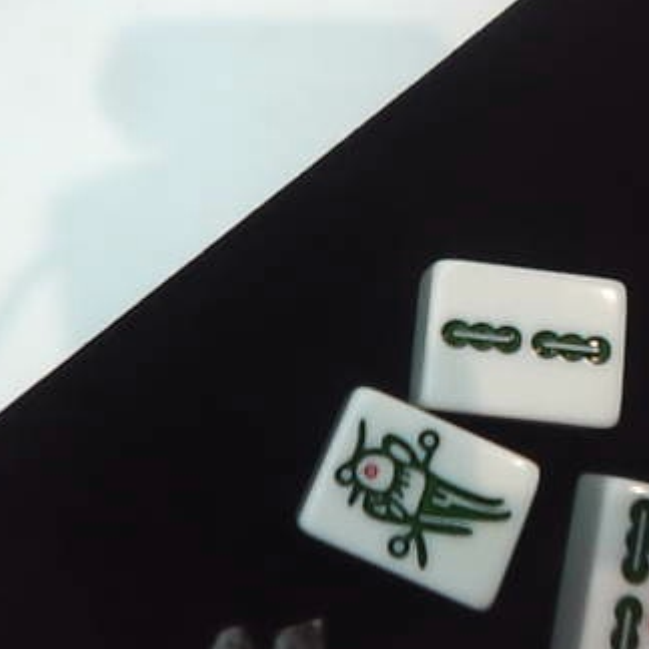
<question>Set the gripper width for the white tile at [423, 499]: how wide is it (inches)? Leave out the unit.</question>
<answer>1.7</answer>
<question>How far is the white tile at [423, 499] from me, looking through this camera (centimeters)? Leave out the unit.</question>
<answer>18.8</answer>
